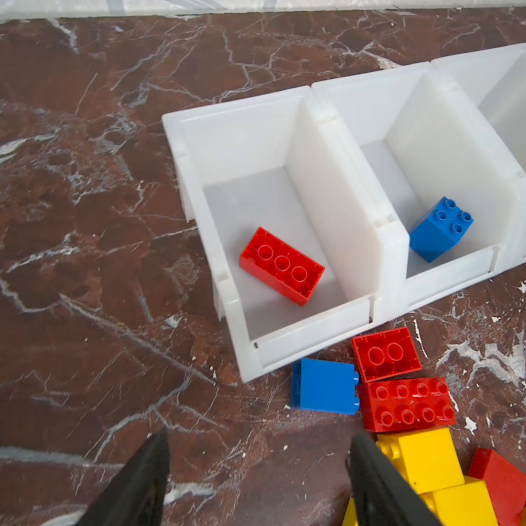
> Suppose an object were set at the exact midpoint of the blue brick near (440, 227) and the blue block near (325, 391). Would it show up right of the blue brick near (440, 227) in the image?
no
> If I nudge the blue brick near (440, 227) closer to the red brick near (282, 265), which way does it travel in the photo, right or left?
left
